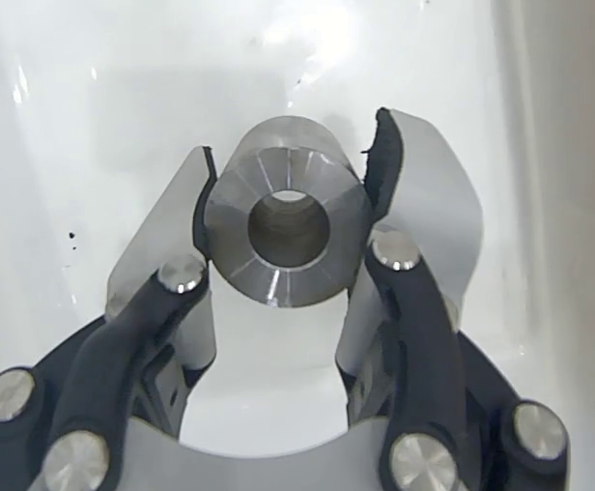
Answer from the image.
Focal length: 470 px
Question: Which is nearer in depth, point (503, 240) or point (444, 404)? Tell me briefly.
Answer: From the camera's viewpoint, the closer of point (503, 240) and point (444, 404) is point (444, 404).

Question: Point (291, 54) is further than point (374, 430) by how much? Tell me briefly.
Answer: The range offset of point (291, 54) beyond point (374, 430) is 7.9 cm.

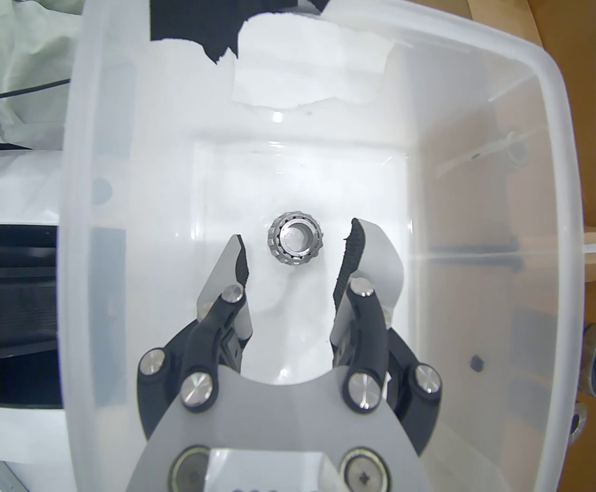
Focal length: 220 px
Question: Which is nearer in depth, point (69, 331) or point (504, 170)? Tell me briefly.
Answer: From the camera's viewpoint, the closer of point (69, 331) and point (504, 170) is point (69, 331).

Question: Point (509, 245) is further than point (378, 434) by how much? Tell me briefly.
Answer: The range offset of point (509, 245) beyond point (378, 434) is 6.2 cm.

